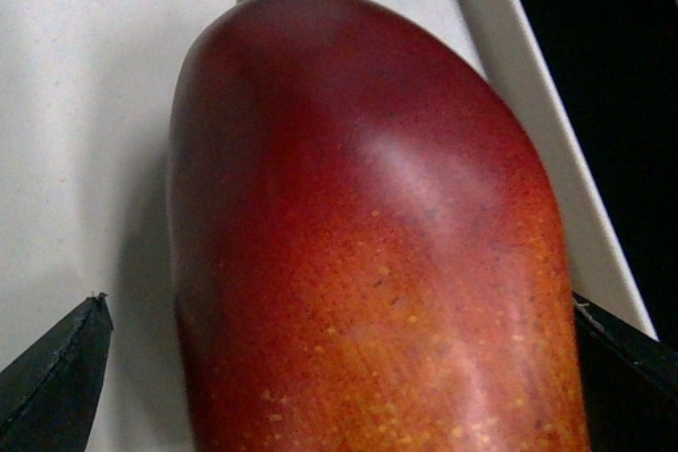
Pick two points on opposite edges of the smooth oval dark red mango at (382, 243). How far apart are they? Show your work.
True size ≈ 5.4 cm
Opposite edges: (172, 271), (558, 221)
Size in the image = sqrt((558 - 172)^2 + (271 - 221)^2) = 389 px
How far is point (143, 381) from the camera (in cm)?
11.0
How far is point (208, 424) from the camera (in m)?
0.07
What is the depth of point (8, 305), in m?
0.11
